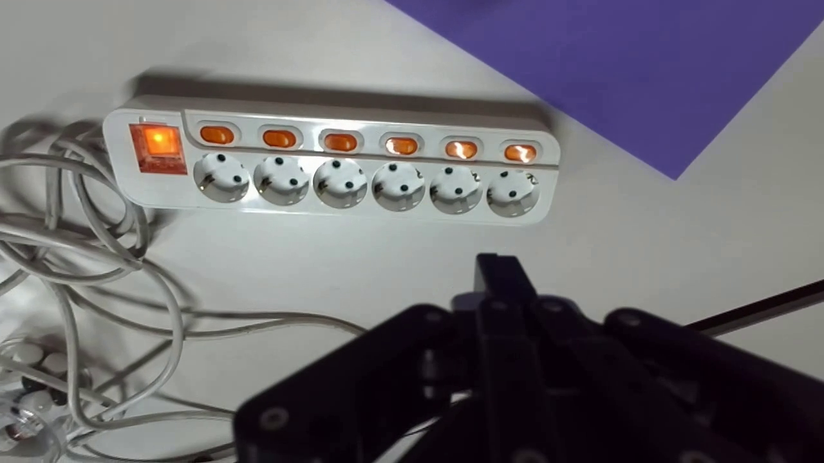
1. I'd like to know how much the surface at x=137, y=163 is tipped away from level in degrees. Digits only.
2
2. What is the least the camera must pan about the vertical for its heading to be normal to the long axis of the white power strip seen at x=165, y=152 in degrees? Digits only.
4
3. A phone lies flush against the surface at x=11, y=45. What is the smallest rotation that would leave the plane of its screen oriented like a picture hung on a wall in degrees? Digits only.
90
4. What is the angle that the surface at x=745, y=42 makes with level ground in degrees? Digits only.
2
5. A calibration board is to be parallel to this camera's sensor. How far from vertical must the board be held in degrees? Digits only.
60
